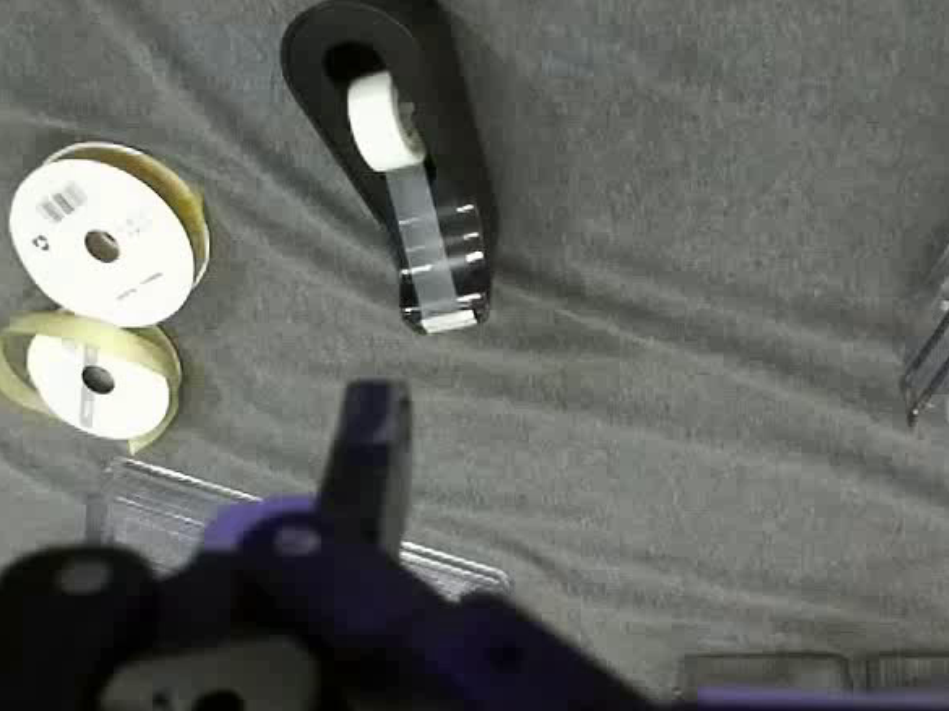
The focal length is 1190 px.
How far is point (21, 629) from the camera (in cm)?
10.0
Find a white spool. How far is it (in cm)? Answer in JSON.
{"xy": [382, 132], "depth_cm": 51.3}
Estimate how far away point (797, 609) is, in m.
0.702
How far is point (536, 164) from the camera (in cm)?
57.0
